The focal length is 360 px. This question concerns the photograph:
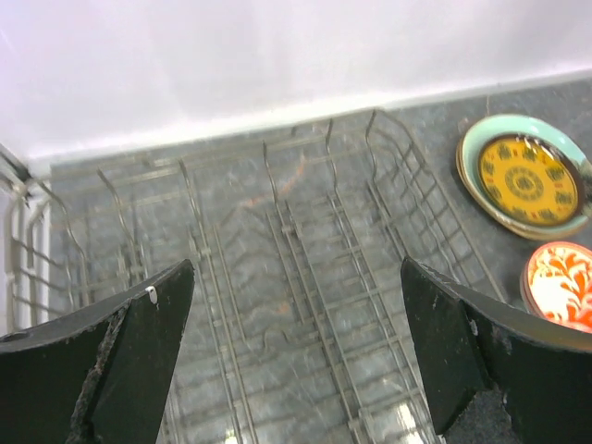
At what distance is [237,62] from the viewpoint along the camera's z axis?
1.489ft

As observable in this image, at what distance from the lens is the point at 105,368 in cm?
8.4

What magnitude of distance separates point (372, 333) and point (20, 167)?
20.24 inches

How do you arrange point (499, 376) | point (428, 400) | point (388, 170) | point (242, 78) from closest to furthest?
point (499, 376) → point (428, 400) → point (242, 78) → point (388, 170)

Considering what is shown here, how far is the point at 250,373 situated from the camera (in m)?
0.396

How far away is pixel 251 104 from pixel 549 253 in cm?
43.8

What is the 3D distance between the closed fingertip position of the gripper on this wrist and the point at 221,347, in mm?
296

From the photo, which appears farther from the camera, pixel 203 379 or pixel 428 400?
pixel 203 379

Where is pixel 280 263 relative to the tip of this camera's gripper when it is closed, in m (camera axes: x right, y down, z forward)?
(-0.024, 0.031, 0.303)

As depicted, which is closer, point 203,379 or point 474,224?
point 203,379

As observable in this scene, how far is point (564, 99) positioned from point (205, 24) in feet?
1.972

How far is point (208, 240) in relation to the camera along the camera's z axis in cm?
45.7

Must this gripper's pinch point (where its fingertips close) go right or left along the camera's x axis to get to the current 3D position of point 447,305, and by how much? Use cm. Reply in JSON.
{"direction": "right", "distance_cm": 4.3}

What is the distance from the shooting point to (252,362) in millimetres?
401

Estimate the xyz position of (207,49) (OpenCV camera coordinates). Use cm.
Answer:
(-11.1, -20.6, 42.6)

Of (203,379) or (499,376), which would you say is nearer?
(499,376)

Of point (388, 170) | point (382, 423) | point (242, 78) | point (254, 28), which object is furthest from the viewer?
point (388, 170)

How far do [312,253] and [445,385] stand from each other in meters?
0.356

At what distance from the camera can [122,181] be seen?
479mm

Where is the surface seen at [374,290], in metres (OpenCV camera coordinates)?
(0.089, 0.083, 0.445)

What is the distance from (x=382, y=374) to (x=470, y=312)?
0.351 metres

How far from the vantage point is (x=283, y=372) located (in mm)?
399

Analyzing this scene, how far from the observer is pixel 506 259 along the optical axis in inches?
18.82

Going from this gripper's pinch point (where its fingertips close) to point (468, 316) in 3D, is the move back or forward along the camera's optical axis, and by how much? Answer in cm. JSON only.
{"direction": "back", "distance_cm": 5.9}

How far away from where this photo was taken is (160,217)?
46.6 centimetres

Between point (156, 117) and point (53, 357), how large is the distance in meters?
0.485

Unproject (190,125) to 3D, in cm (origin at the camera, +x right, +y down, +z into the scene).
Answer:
(-16.1, -14.2, 52.4)
